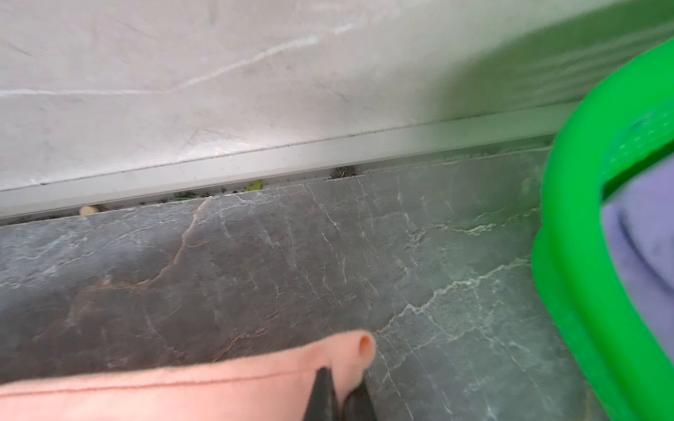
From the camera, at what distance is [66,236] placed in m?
0.215

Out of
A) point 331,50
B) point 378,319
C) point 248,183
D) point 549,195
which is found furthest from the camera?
point 248,183

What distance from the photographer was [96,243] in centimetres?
21.2

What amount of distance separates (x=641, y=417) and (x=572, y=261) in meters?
0.040

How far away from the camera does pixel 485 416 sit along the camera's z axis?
0.169 metres

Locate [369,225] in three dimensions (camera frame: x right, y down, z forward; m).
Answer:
(0.020, 0.009, 0.199)

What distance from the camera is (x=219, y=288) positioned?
198mm

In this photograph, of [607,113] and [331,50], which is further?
[331,50]

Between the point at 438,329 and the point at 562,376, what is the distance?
0.214 feet

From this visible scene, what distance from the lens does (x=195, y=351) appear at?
190 mm

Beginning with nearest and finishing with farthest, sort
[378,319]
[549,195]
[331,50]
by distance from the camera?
[549,195] → [331,50] → [378,319]

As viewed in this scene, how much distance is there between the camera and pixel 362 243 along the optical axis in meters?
0.197

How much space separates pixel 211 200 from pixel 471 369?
180mm

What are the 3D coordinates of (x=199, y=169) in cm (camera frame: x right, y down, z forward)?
(-9.8, -2.8, 23.3)

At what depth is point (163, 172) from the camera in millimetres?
235

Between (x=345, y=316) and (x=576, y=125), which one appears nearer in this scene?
(x=576, y=125)

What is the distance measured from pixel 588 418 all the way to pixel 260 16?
238mm

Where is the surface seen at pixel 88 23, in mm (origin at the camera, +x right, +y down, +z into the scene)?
(-99, -70, 129)

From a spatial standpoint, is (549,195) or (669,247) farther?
(669,247)

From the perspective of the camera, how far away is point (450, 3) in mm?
137

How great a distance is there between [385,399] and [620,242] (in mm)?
144

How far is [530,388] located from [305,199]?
0.516ft

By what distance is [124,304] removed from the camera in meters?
0.201
